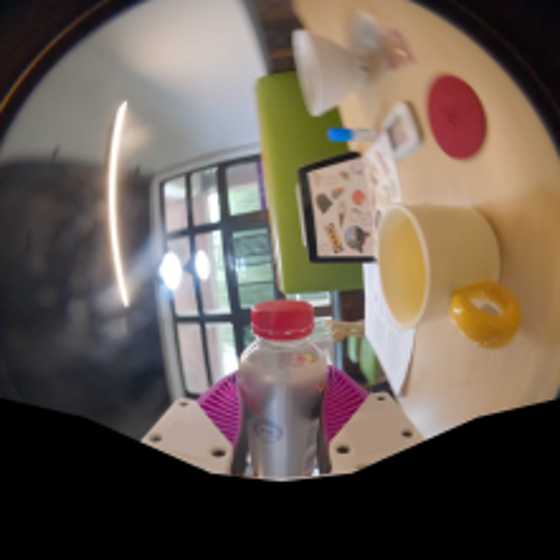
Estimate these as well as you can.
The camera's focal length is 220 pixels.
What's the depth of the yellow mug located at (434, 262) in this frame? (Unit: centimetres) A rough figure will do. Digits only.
10

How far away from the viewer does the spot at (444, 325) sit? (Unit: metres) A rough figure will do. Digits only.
0.19

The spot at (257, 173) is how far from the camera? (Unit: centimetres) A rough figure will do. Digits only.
283

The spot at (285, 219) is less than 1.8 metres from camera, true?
Yes

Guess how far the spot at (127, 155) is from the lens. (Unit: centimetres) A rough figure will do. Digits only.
186

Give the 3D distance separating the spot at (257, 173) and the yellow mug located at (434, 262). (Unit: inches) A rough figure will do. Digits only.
123

